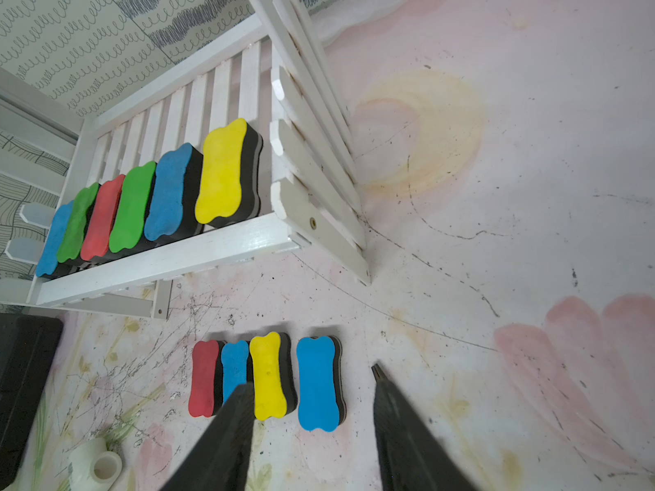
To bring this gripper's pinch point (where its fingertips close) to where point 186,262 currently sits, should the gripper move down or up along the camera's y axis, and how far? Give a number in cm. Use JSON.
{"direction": "up", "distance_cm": 3.8}

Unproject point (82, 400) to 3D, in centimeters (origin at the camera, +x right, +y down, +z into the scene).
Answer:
(-36.2, 21.3, 38.6)

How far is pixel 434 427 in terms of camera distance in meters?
0.221

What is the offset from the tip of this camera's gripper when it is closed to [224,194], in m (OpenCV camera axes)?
(-0.059, -0.079, 0.073)

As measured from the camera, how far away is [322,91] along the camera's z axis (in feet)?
0.781

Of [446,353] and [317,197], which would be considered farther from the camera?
[446,353]

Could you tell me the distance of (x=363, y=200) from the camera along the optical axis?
0.992 ft

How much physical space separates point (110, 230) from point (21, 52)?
1.951 ft

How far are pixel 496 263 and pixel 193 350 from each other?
12.56 inches

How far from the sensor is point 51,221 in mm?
266

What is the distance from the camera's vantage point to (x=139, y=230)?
0.634 ft

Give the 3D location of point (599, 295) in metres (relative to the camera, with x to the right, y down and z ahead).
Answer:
(0.193, 0.033, 0.208)

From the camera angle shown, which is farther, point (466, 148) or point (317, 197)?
point (466, 148)

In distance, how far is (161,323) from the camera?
367mm

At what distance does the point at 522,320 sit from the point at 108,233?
33.1cm

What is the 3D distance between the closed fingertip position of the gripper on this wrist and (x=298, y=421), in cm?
19.6

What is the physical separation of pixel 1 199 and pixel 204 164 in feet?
2.350

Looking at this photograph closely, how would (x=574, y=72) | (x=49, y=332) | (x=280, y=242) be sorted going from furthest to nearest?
(x=49, y=332) > (x=574, y=72) > (x=280, y=242)

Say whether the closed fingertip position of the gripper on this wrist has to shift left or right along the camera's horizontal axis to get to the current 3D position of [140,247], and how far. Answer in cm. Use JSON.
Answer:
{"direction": "left", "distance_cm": 13.4}

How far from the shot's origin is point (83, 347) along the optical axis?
16.58 inches

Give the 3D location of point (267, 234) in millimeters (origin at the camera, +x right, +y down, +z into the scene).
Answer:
(-35, -6, 158)

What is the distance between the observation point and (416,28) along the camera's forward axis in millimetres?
343

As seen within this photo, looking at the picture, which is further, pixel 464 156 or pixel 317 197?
pixel 464 156

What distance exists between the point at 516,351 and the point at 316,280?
7.00 inches

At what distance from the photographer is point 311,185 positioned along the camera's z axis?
16.4 cm

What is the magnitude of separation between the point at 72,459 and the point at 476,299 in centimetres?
47.1

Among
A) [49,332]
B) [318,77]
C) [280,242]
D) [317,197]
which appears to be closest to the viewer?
[280,242]
